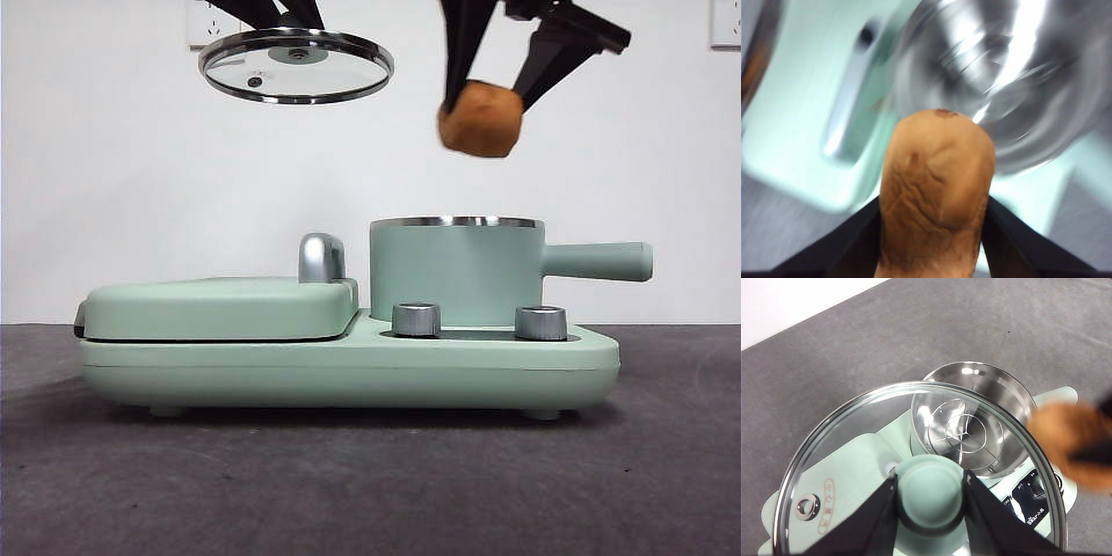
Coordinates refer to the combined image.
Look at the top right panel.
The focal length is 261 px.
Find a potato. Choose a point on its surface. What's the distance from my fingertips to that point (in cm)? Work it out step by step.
Where the fingertips would meet: at (933, 200), depth ≈ 12.3 cm
Potato: at (937, 192), depth ≈ 8.5 cm
Ahead = object depth − fingertip depth = 8.5 − 12.3 = -3.8 cm
Right of the fingertips ≈ 0.1 cm
Down from the fingertips ≈ -1.2 cm
Distance = √(ahead² + right² + down²) = √((-3.8)² + 0.1² + (-1.2)²) = 4.0 cm
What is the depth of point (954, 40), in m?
0.209
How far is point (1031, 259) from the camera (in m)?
0.070
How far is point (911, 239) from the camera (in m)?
0.089
